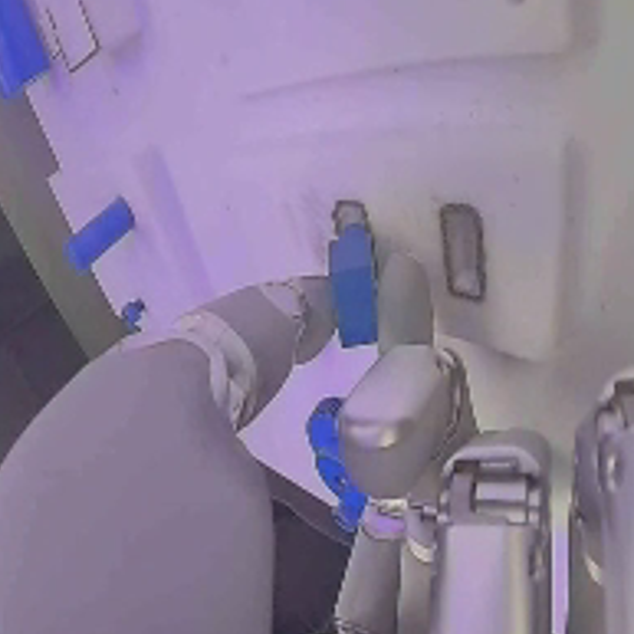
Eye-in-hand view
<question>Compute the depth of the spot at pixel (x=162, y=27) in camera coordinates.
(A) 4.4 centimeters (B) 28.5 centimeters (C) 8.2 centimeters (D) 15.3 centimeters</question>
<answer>(D)</answer>
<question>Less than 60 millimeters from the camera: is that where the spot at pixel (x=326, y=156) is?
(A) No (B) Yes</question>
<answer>(A)</answer>
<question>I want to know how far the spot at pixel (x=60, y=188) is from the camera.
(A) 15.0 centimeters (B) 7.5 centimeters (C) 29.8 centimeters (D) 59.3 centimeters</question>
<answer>(C)</answer>
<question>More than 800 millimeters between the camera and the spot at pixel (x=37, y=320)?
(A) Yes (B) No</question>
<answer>(A)</answer>
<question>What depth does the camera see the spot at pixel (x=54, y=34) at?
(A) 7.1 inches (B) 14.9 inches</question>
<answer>(A)</answer>
